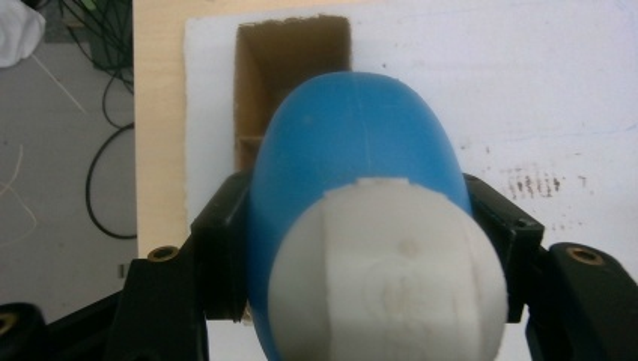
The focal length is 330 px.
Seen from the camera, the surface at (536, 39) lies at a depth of 42.5 cm.
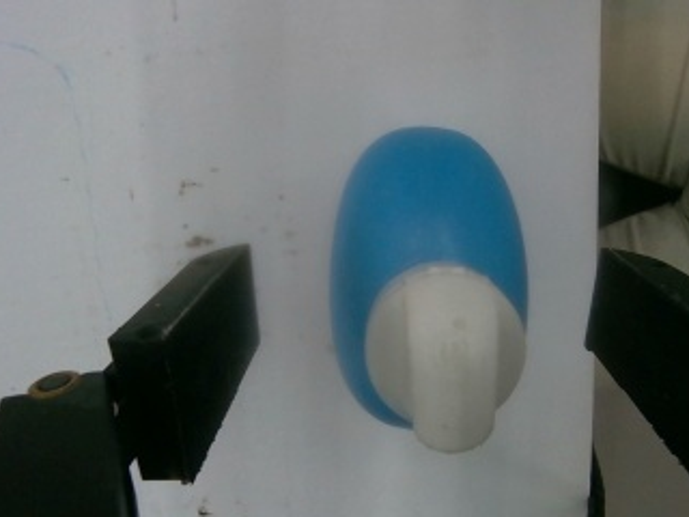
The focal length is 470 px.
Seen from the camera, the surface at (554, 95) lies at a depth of 25.7 cm.
